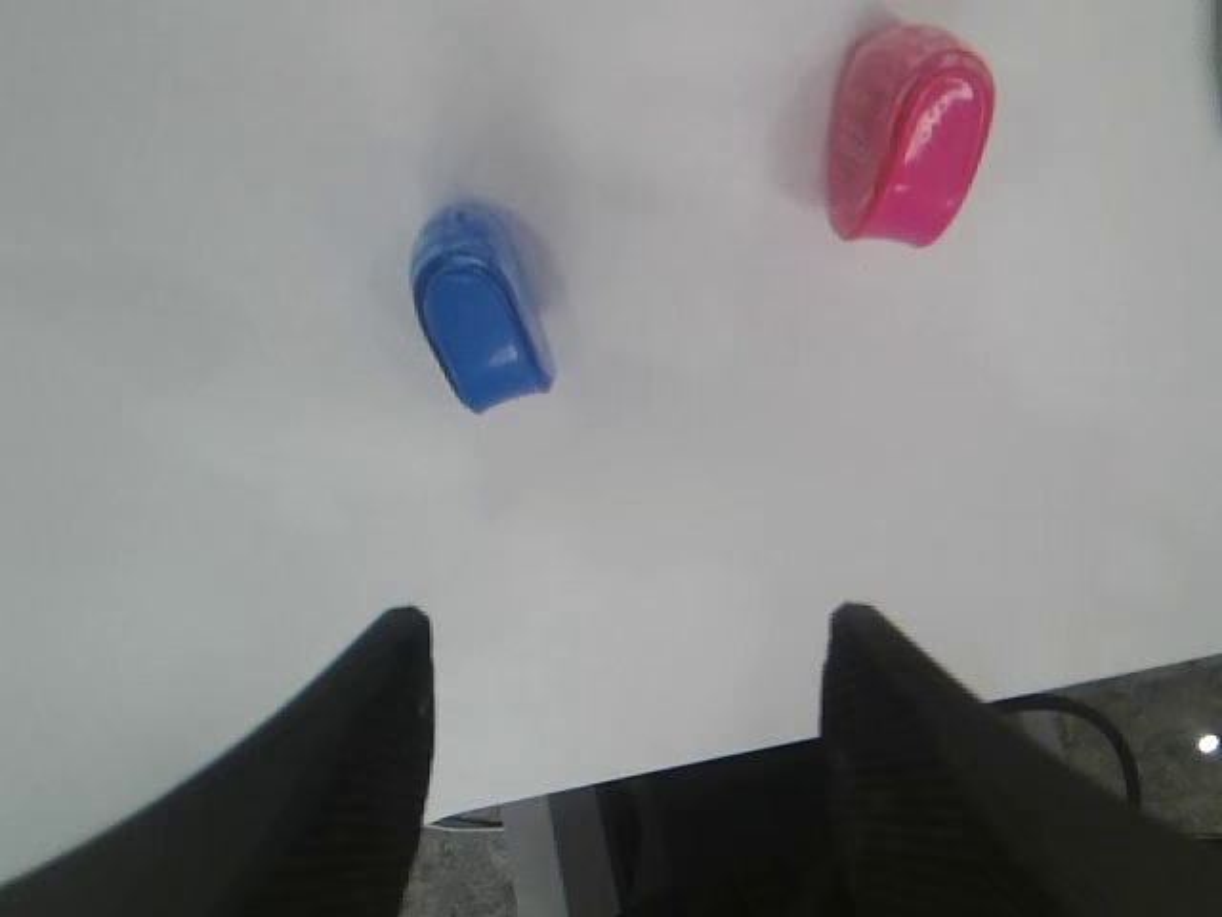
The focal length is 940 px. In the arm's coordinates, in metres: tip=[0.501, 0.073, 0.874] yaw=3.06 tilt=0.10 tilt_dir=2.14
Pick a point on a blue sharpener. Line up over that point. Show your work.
Blue sharpener: pixel (482, 325)
Where the gripper would land: (595, 362)
Gap right in the image ~ -0.023 m
Gap up in the image ~ 0.022 m
Image right, in the arm's axes = (cos(yaw), sin(yaw)) = (cos(3.06), sin(3.06)) = (-0.997, 0.082)
Image up, in the arm's axes = (-sin(yaw), cos(yaw)) = (-0.082, -0.997)
Move = gap right * image right + gap up * image up = -0.023 * (-0.997, 0.082) + 0.022 * (-0.082, -0.997) = (0.021, -0.024) m
New position = tip + move = (0.501, 0.073) + (0.021, -0.024) = (0.522, 0.049) m
Distance to move = sqrt(0.021**2 + (-0.024)**2) = 0.032 m
Lined up already (within 0.02 m)? 0.032 >= 0.02, so no
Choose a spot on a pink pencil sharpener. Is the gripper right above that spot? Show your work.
Pink pencil sharpener: pixel (913, 94)
Where the gripper would land: (595, 362)
Gap right in the image ~ 0.054 m
Gap up in the image ~ 0.062 m
Image right, in the arm's axes = (cos(yaw), sin(yaw)) = (cos(3.06), sin(3.06)) = (-0.997, 0.082)
Image up, in the arm's axes = (-sin(yaw), cos(yaw)) = (-0.082, -0.997)
Move = gap right * image right + gap up * image up = 0.054 * (-0.997, 0.082) + 0.062 * (-0.082, -0.997) = (-0.059, -0.057) m
New position = tip + move = (0.501, 0.073) + (-0.059, -0.057) = (0.442, 0.016) m
Distance to move = sqrt((-0.059)**2 + (-0.057)**2) = 0.082 m
Lined up (within 0.02 m)? 0.082 >= 0.02, so no
